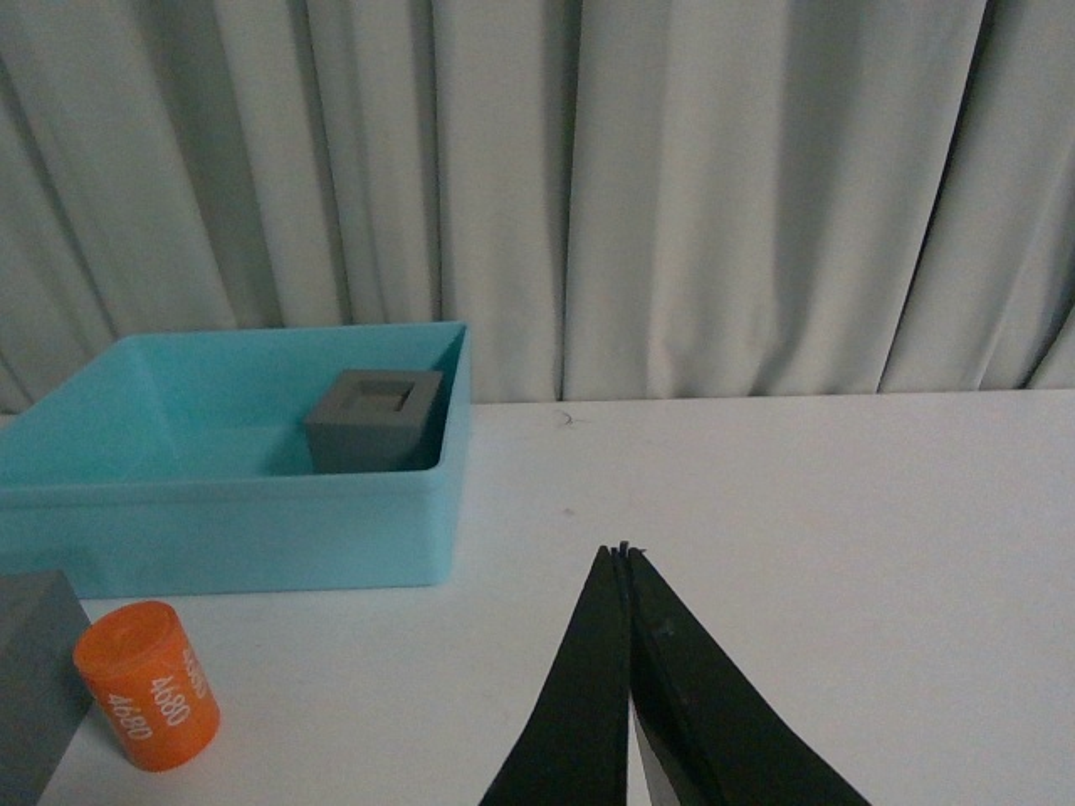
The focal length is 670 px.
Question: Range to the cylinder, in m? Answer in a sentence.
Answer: The distance between the lens and the cylinder is 0.327 m.

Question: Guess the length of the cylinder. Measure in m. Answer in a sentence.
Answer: The actual length of the cylinder is close to 0.092 m.

